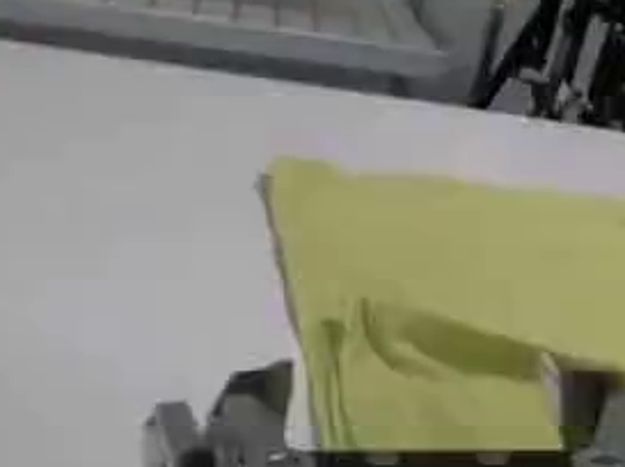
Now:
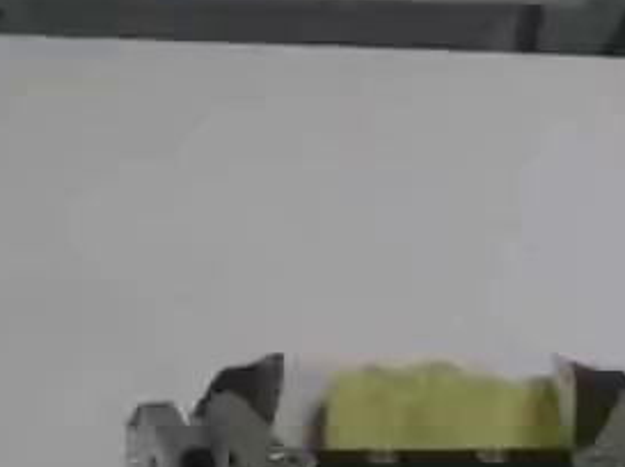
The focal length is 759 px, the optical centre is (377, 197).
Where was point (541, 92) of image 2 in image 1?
[385, 117]
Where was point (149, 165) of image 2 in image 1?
[101, 129]
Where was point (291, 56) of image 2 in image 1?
[204, 75]
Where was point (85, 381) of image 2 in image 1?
[70, 235]
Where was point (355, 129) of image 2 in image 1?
[250, 124]
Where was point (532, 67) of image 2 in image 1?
[381, 102]
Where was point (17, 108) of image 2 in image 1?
out of view
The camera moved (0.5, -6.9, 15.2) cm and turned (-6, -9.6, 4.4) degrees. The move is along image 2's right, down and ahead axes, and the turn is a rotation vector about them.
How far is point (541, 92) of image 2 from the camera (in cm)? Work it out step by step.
Same point in image 1: (385, 117)
Lens distortion: small
Without the rotation = (385, 117) rotated by (6, 9.6, -4.4) degrees = (505, 28)
Shift in y = 28 - 92 = -64 px
Pixels from centre = 28 - 197 = -169 px
Depth = (focal length × move down - pixels from centre × move ahead) / shift = (759 × (-6.9) - (-169) × 15.2) / (-64) = (-5237.1 - (-2568.8)) / (-64) = -2668.3 / (-64) = 41.7 cm
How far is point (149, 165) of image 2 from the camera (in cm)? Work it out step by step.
Same point in image 1: (101, 129)
Lens distortion: small
Without the rotation = (101, 129) rotated by (6, 9.6, -4.4) degrees = (228, 69)
Shift in y = 69 - 165 = -96 px
Pixels from centre = 69 - 197 = -128 px
Depth = (focal length × move down - pixels from centre × move ahead) / shift = (759 × (-6.9) - (-128) × 15.2) / (-96) = (-5237.1 - (-1945.6)) / (-96) = -3291.5 / (-96) = 34.3 cm
